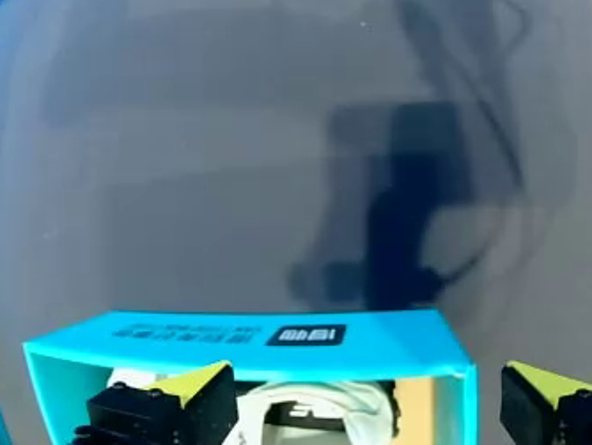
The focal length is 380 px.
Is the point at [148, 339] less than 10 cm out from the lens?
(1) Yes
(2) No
2

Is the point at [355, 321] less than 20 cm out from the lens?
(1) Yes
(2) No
2

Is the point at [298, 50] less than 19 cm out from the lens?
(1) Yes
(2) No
2

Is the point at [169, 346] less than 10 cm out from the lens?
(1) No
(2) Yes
1

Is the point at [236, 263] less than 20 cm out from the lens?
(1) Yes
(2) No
2

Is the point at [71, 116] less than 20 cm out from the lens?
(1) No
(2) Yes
1

